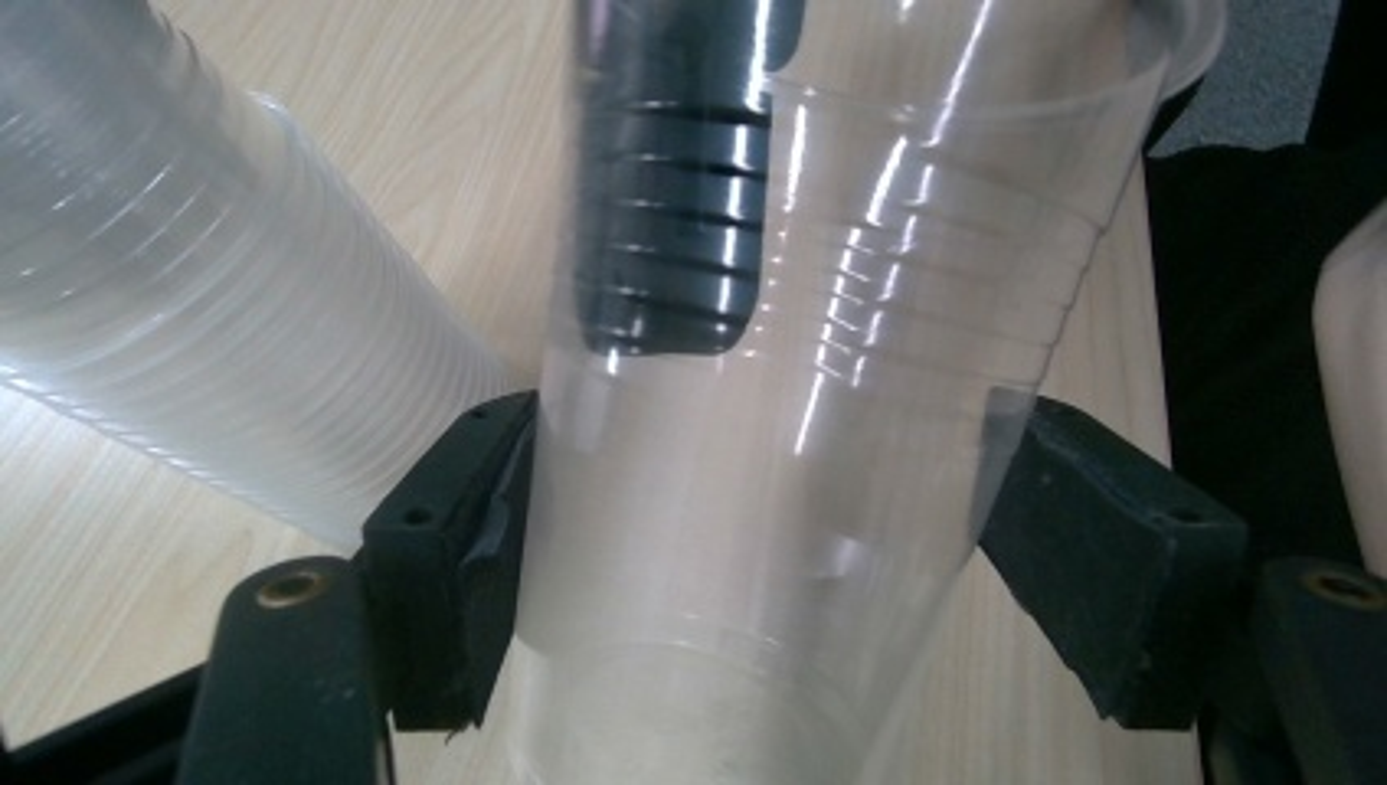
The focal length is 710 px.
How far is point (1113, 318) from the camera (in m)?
0.181
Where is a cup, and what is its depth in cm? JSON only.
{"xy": [227, 322], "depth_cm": 12.3}
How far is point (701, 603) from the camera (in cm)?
8.0
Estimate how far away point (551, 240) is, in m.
0.241
